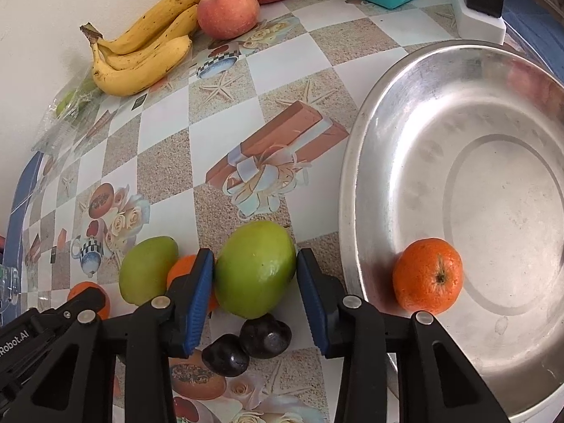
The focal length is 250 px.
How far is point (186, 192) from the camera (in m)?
0.19
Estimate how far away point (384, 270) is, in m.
0.10
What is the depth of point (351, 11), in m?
0.20
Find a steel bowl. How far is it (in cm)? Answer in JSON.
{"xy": [464, 147], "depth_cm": 11.5}
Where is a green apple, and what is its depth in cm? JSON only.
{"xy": [255, 266], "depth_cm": 10.9}
